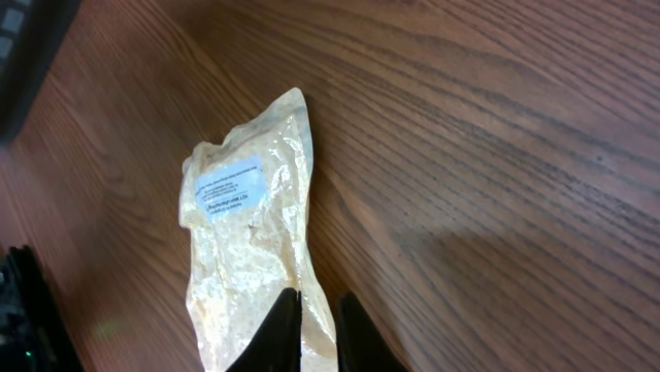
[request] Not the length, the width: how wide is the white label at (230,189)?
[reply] Approx. 0.033 meters
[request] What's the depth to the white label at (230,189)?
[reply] Approx. 0.236 meters
